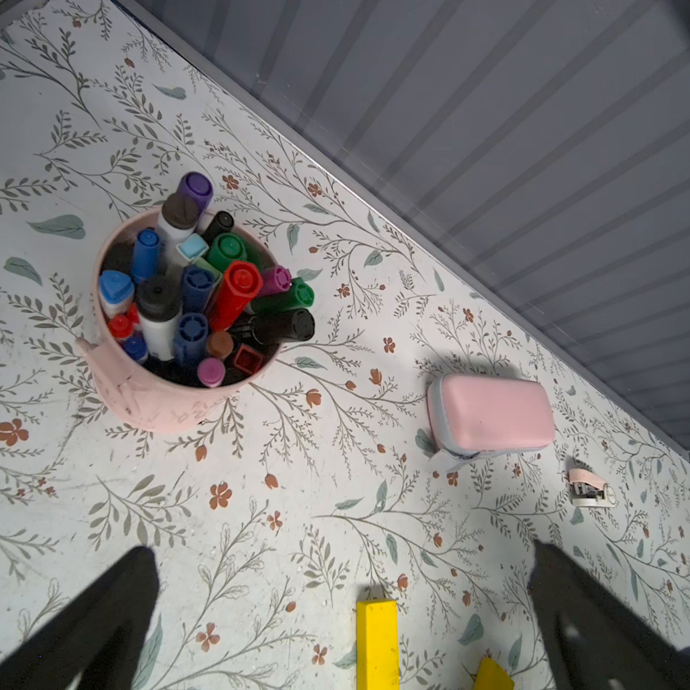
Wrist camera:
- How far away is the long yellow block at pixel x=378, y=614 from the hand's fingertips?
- roughly 0.240 metres
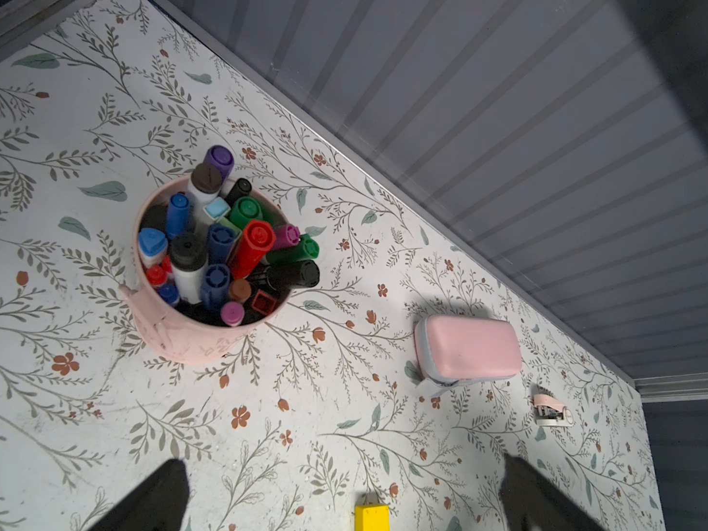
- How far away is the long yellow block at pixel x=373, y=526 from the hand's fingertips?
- roughly 0.242 metres
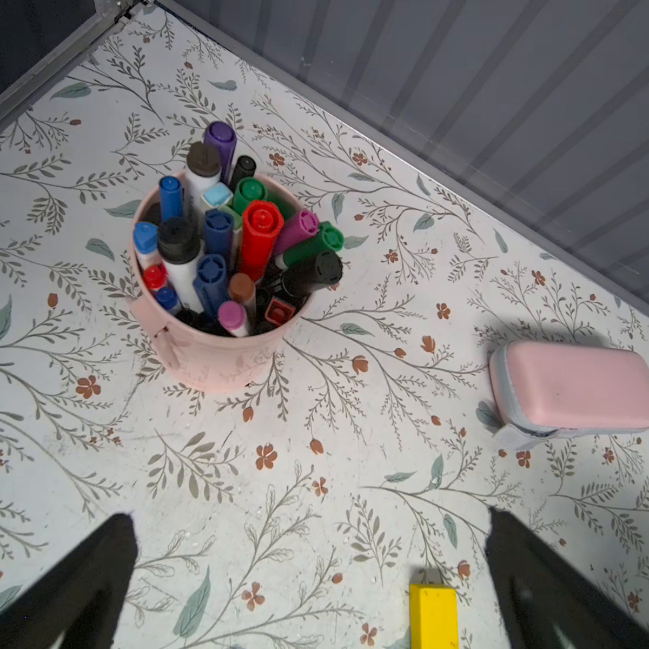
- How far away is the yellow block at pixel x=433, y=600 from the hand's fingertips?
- roughly 0.213 metres
